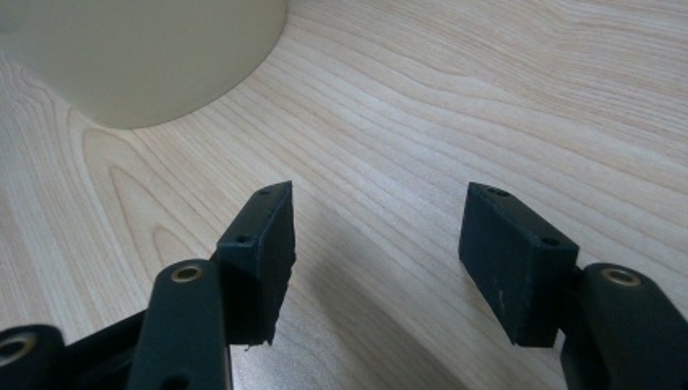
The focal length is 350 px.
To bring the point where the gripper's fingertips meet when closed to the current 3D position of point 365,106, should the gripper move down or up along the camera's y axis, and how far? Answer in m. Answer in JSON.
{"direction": "up", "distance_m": 0.043}

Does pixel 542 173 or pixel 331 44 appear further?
pixel 331 44

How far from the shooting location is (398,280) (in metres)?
0.107

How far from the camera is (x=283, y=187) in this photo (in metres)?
0.093

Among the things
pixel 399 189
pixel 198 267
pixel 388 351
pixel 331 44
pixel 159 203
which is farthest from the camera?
pixel 331 44

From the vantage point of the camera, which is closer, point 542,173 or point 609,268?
point 609,268

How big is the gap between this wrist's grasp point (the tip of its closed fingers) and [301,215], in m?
0.028

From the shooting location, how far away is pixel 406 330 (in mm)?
99

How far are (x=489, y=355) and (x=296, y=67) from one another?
0.145 m

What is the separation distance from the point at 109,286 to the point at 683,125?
0.204 m

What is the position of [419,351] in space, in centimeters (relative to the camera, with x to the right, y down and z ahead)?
(2.1, 4.3, 9.6)

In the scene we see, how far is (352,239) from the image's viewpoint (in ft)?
0.385

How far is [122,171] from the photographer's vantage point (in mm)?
160

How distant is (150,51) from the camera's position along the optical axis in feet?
0.461

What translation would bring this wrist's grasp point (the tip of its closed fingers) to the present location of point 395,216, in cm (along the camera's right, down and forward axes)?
(0.8, 0.1, 0.6)

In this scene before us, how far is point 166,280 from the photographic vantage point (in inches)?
2.46

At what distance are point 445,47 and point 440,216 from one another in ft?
0.276

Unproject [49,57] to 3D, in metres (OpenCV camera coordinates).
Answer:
(-0.112, -0.052, 0.134)

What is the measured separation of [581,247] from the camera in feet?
0.328

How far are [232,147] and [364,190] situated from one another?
0.064 m

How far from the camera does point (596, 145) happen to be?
0.116 m

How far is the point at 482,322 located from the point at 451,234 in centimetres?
2.7

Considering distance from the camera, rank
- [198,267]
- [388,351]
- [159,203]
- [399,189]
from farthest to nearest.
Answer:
[159,203], [399,189], [388,351], [198,267]

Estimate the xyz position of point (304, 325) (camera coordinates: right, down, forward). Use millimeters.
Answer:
(-12, 39, 106)

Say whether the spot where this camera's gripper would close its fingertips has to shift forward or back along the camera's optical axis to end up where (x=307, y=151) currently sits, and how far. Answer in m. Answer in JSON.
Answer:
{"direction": "forward", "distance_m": 0.029}

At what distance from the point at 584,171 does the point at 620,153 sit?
0.013 meters
